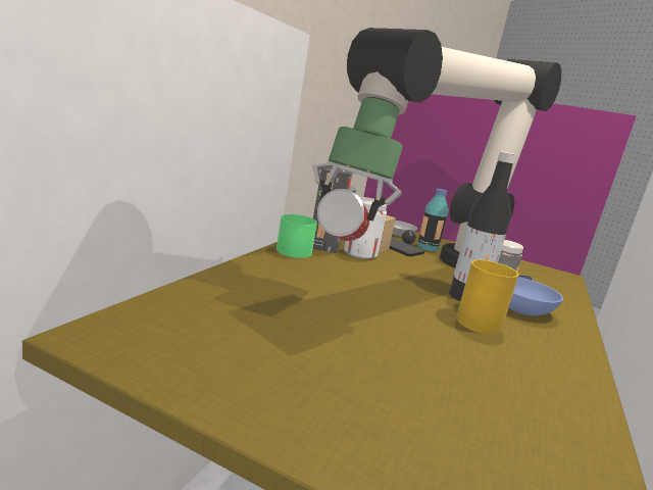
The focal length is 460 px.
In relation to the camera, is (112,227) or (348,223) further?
(112,227)

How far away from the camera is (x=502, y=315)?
2.639 feet

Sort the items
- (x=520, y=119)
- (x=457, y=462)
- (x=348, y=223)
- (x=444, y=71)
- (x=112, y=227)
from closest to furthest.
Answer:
1. (x=457, y=462)
2. (x=348, y=223)
3. (x=444, y=71)
4. (x=112, y=227)
5. (x=520, y=119)

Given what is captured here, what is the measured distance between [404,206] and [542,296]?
2.255 feet

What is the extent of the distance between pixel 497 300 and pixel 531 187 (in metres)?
0.759

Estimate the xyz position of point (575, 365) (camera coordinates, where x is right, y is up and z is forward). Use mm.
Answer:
(404, -196, 750)

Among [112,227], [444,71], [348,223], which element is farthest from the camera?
[112,227]

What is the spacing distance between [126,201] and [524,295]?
0.870m

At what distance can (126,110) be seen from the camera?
912 mm

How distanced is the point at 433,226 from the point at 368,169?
1.803 ft

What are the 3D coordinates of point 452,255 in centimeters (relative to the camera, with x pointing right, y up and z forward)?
(31.1, -2.6, 114.5)

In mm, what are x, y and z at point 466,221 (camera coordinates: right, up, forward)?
(345, 59, 1139)

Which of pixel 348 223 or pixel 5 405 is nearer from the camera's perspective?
pixel 348 223

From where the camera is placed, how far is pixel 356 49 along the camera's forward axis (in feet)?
2.471

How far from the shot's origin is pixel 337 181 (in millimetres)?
1050

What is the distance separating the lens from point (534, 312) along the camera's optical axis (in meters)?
0.898

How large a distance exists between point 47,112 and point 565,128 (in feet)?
4.260

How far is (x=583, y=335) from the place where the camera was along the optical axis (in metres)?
0.876

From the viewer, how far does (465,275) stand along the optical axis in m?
0.923

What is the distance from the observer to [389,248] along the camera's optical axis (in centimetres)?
121.3

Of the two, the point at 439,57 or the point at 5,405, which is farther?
the point at 5,405

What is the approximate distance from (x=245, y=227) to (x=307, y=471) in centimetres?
105.2

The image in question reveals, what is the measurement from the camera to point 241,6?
3.731 feet
